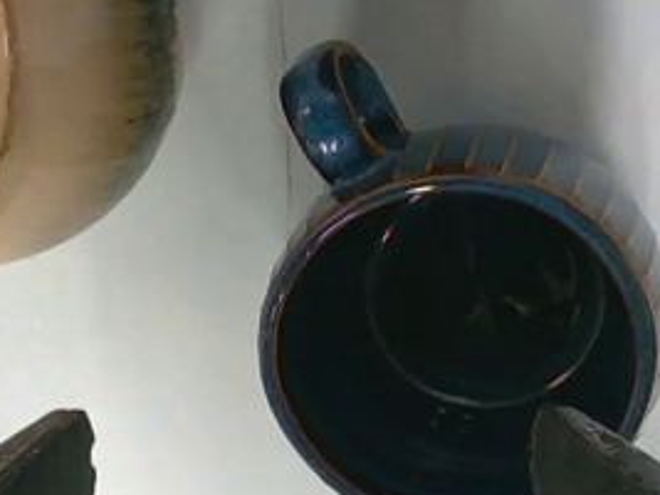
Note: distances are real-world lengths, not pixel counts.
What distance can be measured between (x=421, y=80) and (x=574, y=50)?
36mm

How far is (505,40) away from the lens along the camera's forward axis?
0.752 feet

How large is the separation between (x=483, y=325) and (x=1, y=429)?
0.498 feet

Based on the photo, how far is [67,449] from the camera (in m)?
0.133

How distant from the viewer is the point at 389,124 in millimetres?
204

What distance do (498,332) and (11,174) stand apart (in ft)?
0.404

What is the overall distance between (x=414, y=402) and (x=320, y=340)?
0.117 feet

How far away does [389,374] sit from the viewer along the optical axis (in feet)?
0.789

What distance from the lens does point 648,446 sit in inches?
9.50

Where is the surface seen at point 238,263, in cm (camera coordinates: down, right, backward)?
(0.5, -2.4, -25.9)

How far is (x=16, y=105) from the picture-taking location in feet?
0.548

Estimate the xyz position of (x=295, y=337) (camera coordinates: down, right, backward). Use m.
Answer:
(0.019, -0.007, -0.201)

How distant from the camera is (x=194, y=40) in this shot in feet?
0.814

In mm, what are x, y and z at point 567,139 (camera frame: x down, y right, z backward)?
(-25, 56, -230)

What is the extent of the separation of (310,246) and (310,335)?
0.095 feet

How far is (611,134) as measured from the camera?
0.227m

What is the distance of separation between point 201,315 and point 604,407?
114mm

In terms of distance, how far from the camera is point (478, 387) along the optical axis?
24.2 cm
